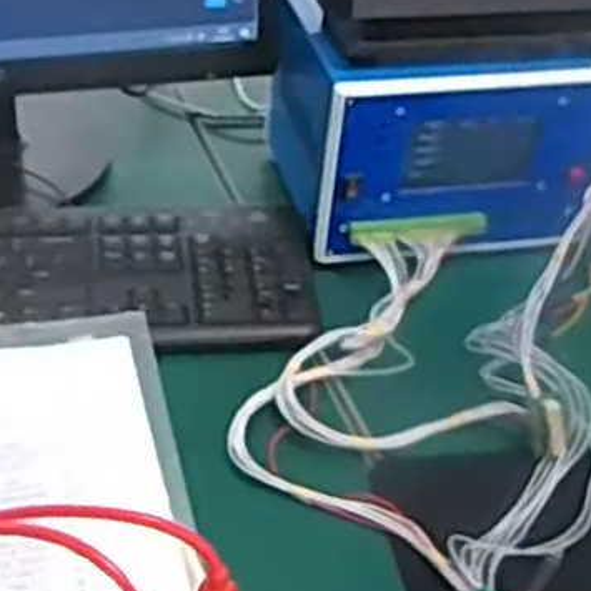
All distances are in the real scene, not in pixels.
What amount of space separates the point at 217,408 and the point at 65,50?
324 millimetres

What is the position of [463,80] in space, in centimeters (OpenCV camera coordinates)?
(11.1, -14.1, 79.1)

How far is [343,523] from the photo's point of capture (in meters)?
0.650

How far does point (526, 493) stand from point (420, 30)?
30.9 cm

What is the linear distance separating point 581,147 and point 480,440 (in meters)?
0.242

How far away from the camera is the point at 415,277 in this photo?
32.17 inches

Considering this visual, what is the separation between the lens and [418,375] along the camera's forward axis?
76.6 centimetres

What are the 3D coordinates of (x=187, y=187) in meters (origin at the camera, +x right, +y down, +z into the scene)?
(-0.100, -0.099, 1.076)

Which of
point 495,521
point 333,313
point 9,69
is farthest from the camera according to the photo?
point 9,69

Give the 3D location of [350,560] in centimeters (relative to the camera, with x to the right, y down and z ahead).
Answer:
(3.0, 14.6, 63.4)

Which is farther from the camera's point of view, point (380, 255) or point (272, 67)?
point (272, 67)

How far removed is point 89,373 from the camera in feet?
1.604

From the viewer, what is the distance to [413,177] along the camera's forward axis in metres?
0.815

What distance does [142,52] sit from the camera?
87.6 cm

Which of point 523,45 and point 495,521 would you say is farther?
point 523,45

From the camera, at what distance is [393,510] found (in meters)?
0.650

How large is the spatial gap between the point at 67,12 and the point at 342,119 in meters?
0.231

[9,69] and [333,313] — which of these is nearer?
[333,313]

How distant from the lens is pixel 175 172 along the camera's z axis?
109.4 centimetres

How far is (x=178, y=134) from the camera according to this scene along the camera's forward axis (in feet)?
3.667

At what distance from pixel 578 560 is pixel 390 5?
14.31 inches

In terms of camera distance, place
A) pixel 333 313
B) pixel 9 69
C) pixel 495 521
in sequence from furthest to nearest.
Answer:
pixel 9 69 > pixel 333 313 > pixel 495 521
